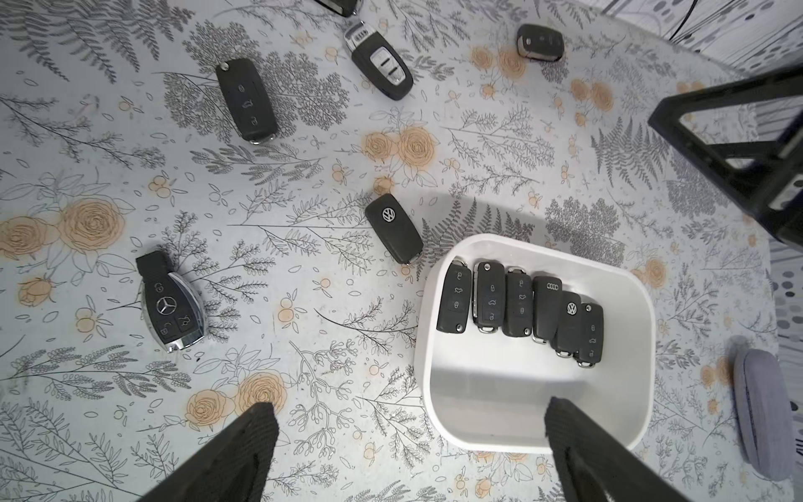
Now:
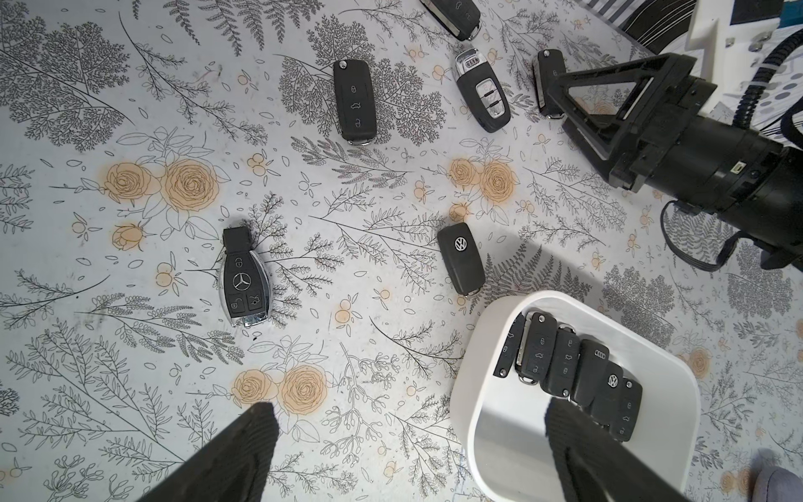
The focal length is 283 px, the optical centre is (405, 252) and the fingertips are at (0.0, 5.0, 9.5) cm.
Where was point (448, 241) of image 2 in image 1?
[376, 214]
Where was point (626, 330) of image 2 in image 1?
[575, 258]
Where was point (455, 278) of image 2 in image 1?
[392, 249]
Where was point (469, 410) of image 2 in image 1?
[422, 369]
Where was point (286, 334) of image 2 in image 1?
[230, 346]
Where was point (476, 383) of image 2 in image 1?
[425, 343]
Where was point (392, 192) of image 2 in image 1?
[310, 181]
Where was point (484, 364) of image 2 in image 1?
[428, 321]
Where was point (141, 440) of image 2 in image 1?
[99, 490]
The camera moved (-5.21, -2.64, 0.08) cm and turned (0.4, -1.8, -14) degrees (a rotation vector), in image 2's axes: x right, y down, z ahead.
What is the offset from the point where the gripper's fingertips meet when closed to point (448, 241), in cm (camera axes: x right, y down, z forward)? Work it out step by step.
In image 1: (376, 214)
Lens distortion: small
Corrected for the turn = (376, 214) rotated by (-0.4, 1.8, 14) degrees = (395, 211)
Shift in x = 395 - 448 = -53 px
Pixels from centre = 395 - 405 = -10 px
Depth = (focal length * move right - pixels from centre * move ahead) / shift = (283 * (-5.21) - (-10) * 0.08) / (-53) = (-1474.43 - (-0.8)) / (-53) = -1473.63 / (-53) = 27.8 cm
Right of the camera = (x - centre x) * depth / focal length = (448 - 405) * 27.8 / 283 = 4.2 cm
Down from the camera = (y - centre y) * depth / focal length = (241 - 252) * 27.8 / 283 = -1.1 cm
From the fingertips = (right, down, depth) - fingertips = (4.2, -1.1, 27.8) - (0.0, 5.0, 9.5) = (4.2, -6.1, 18.3) cm
Is that point where the fingertips would close? no
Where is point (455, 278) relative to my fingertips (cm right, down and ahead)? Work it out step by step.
In image 1: (392, 249)
Lens distortion: small
Corrected for the turn = (392, 249) rotated by (-0.4, 1.8, 14) degrees = (402, 249)
Shift in x = 402 - 455 = -53 px
Pixels from centre = 402 - 405 = -3 px
Depth = (focal length * move right - pixels from centre * move ahead) / shift = (283 * (-5.21) - (-3) * 0.08) / (-53) = (-1474.43 - (-0.24)) / (-53) = -1474.19 / (-53) = 27.8 cm
Right of the camera ≈ 4.9 cm
Down from the camera ≈ 2.3 cm
From the fingertips = (right, down, depth) - fingertips = (4.9, 2.3, 27.8) - (0.0, 5.0, 9.5) = (4.9, -2.7, 18.3) cm
Is that point where the fingertips would close? no
